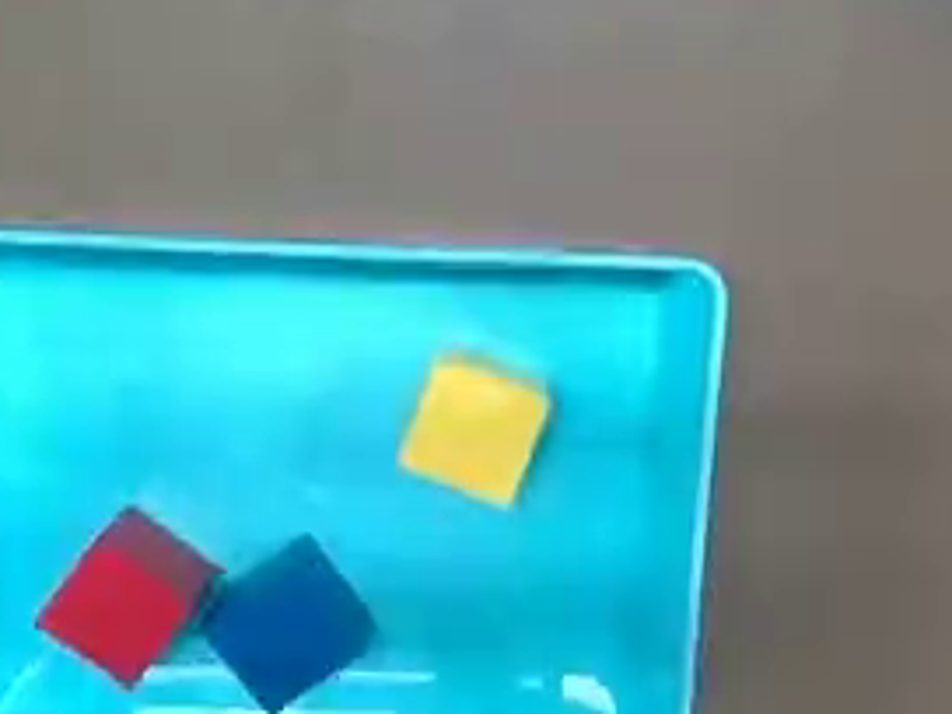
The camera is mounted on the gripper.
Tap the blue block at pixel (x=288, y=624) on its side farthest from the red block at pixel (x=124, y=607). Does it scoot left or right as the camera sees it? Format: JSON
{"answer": "left"}
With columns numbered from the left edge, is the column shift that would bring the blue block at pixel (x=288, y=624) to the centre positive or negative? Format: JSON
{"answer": "positive"}
